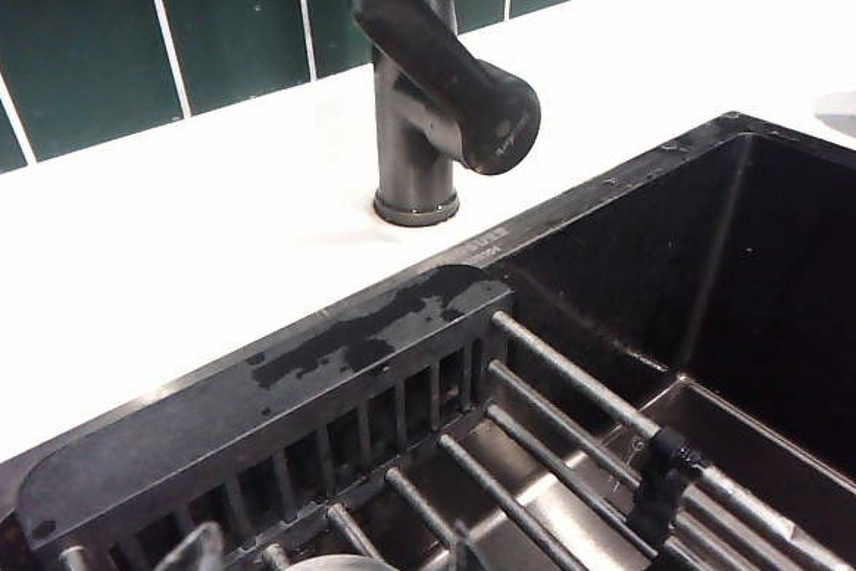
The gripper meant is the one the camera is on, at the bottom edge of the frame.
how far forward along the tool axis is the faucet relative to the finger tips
20.7 cm

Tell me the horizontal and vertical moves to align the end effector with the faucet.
Right: 2.8 cm, up: 1.1 cm

